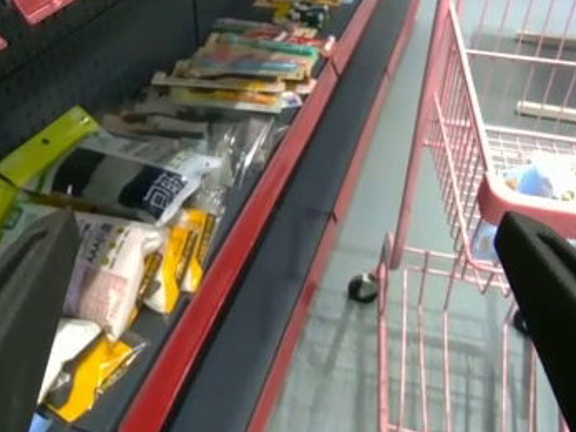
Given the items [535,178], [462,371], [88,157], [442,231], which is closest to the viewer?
[535,178]

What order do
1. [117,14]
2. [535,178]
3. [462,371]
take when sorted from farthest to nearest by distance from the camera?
1. [462,371]
2. [117,14]
3. [535,178]

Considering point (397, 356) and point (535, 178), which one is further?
point (397, 356)

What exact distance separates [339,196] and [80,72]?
2.433ft

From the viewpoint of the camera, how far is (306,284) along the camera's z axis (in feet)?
3.837

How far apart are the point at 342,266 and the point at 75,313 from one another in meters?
0.888

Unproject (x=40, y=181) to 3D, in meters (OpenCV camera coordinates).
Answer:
(-0.297, -0.040, 0.644)

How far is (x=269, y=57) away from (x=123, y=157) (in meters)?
0.501

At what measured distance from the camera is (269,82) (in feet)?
3.236

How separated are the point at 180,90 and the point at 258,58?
0.585 feet

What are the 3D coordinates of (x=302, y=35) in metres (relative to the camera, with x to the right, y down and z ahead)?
(0.029, -0.382, 1.205)

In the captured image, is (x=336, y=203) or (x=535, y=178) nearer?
(x=535, y=178)

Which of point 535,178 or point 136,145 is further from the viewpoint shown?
point 136,145

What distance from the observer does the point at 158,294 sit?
592 mm

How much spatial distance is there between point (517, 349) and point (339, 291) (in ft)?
1.321

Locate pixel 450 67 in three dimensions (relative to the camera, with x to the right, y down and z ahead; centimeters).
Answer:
(20.0, -18.2, 70.8)

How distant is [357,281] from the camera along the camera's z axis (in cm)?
126.1

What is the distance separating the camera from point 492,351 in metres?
1.210

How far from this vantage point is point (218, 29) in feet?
4.023

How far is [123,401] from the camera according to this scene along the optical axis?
51.7 cm

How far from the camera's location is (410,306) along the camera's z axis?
51.03 inches

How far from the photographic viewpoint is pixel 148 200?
23.68 inches

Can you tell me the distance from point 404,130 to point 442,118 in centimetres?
117.5
